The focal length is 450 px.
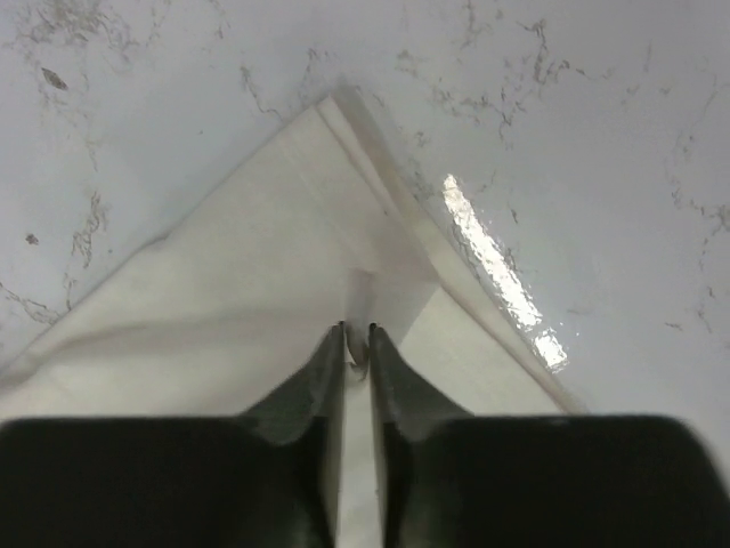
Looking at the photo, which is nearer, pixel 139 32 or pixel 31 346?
pixel 139 32

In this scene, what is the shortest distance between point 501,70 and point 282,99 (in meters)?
0.095

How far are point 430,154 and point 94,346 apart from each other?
197 mm

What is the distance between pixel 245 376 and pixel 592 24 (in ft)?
0.732

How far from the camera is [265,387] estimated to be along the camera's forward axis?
0.762ft

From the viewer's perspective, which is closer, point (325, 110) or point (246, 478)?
point (246, 478)

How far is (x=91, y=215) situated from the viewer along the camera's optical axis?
0.221m

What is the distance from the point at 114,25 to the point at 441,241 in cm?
17.6

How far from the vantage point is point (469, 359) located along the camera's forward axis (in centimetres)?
22.1

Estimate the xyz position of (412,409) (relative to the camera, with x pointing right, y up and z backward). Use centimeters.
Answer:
(0.9, -2.4, -8.1)

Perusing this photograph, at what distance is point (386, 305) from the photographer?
0.704 feet

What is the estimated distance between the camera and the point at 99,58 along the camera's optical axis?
0.659ft

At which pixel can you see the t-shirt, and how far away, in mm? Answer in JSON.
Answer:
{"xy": [228, 297], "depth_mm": 220}

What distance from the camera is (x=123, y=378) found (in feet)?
0.763

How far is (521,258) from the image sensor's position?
206 millimetres

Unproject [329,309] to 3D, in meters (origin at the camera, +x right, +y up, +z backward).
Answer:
(-0.016, -0.017, -0.216)

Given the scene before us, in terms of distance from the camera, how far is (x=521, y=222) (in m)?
0.201

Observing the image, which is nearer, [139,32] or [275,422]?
[275,422]
